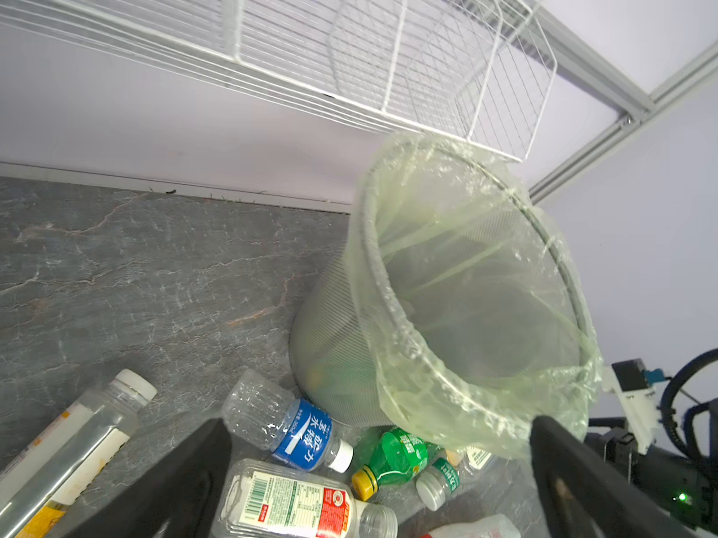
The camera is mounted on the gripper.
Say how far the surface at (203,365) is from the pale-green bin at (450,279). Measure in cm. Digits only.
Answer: 33.8
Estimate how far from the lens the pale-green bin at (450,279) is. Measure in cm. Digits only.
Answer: 42.2
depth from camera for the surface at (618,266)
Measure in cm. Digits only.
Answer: 63.1
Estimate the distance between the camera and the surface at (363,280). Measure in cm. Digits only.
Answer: 21.7
